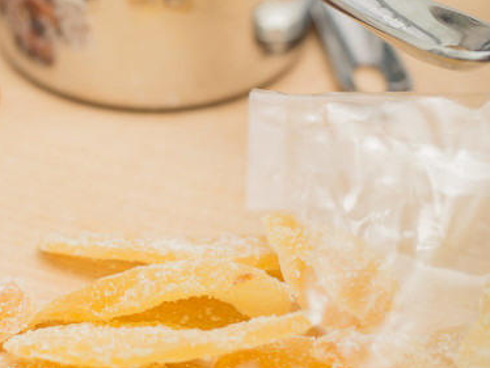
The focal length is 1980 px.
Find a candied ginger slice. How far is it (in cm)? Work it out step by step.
Location: (148, 341)
Edge pixels: (7, 351), (308, 328)
Apparent size = √((308 − 7)² + (351 − 328)²) = 302 px
Physical size ≈ 7.2 cm
Depth = focal length × physical size / apparent size = 1980 × 7.2 / 302 = 47.2 cm
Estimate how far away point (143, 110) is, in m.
0.57
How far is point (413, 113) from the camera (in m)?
0.52
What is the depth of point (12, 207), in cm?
54.2
